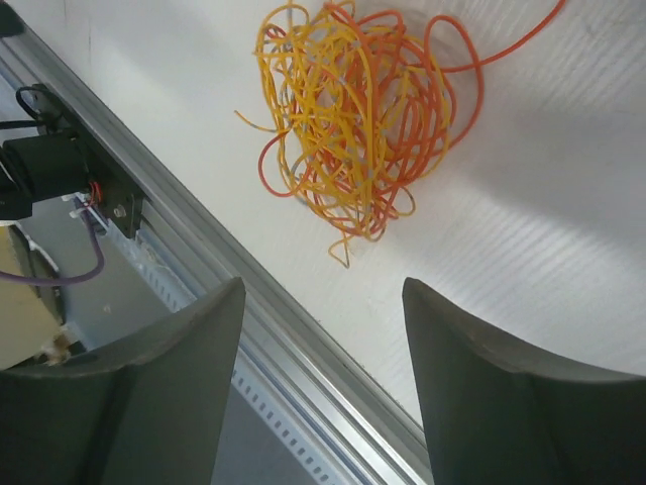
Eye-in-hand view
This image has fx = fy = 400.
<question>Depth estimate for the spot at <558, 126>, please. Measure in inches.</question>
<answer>approximately 6.4 inches</answer>
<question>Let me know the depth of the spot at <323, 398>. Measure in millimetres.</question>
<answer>approximately 322 millimetres</answer>
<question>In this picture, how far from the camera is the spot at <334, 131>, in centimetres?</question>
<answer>approximately 18.6 centimetres</answer>
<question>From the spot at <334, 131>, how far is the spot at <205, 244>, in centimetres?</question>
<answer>approximately 20.4 centimetres</answer>
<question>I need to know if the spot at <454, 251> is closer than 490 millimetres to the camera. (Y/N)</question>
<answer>Y</answer>
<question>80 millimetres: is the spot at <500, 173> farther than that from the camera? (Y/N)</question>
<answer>Y</answer>
